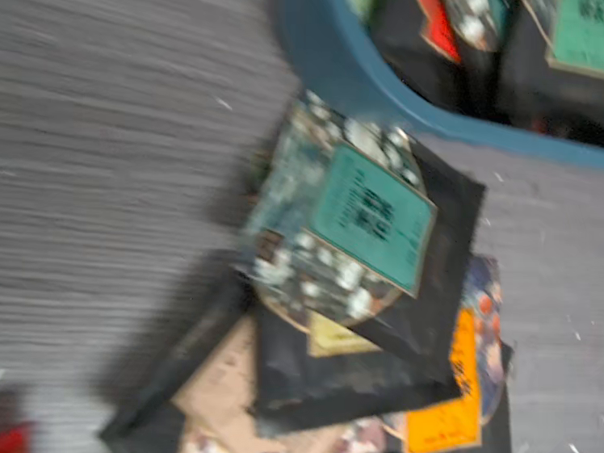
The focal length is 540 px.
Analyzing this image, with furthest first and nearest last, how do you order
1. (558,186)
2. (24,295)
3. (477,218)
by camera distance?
(558,186)
(477,218)
(24,295)

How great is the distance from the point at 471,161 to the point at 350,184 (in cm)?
7.3

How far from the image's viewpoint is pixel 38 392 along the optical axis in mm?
169

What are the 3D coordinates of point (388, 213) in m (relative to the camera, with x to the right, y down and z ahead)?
(0.032, -0.005, 0.197)

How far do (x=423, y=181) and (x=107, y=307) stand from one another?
121mm

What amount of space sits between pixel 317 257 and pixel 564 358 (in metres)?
0.152

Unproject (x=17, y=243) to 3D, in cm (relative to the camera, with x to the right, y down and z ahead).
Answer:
(-8.4, 0.4, 16.4)

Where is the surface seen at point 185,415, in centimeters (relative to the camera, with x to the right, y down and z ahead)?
(-3.4, 5.2, 16.8)

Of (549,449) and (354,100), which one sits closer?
(354,100)

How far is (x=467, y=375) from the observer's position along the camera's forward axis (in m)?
0.215

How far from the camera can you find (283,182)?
0.183 metres

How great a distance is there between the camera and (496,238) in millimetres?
240

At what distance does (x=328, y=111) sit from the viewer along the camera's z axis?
0.196m

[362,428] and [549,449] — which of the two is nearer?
[362,428]

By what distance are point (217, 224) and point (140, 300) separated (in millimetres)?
34

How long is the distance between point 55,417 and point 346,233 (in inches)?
4.12

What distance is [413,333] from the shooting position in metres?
0.195

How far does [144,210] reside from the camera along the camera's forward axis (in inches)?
7.04

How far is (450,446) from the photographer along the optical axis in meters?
0.211

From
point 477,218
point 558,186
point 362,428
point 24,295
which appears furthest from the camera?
point 558,186

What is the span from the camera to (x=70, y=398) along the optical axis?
0.172 metres

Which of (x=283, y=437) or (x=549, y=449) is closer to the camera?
(x=283, y=437)
